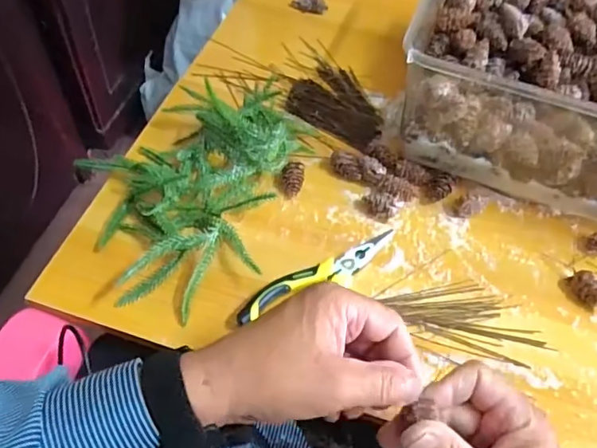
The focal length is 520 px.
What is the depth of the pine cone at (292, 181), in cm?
50.4
